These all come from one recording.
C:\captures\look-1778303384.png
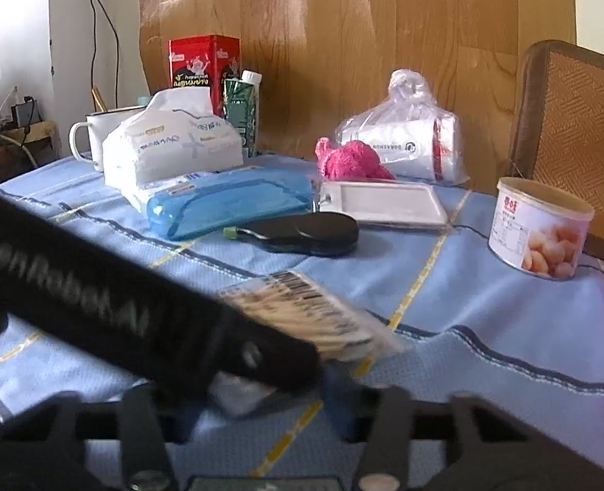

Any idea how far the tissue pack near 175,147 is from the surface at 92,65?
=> about 20.9 in
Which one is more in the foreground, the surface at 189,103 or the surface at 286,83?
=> the surface at 189,103
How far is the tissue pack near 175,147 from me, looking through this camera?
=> about 15.6 in
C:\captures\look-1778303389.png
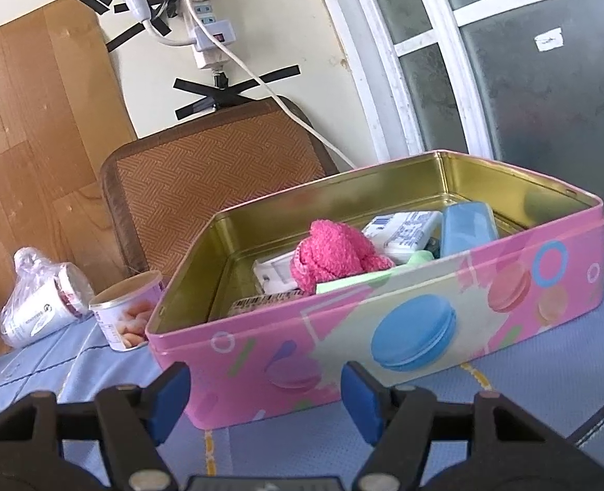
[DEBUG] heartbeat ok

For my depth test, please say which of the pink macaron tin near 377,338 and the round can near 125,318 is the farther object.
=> the round can
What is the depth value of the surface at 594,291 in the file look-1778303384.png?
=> about 9.0 in
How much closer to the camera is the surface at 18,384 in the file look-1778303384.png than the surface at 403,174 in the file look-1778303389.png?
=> 13.1 in
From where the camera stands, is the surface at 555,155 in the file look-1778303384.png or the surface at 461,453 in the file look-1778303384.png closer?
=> the surface at 461,453 in the file look-1778303384.png
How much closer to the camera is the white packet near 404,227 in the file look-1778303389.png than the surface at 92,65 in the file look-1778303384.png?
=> 14.0 in
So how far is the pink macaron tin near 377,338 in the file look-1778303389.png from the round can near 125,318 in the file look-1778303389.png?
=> about 9.9 in
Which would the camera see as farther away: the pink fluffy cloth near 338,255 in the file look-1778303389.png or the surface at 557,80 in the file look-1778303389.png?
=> the surface at 557,80 in the file look-1778303389.png
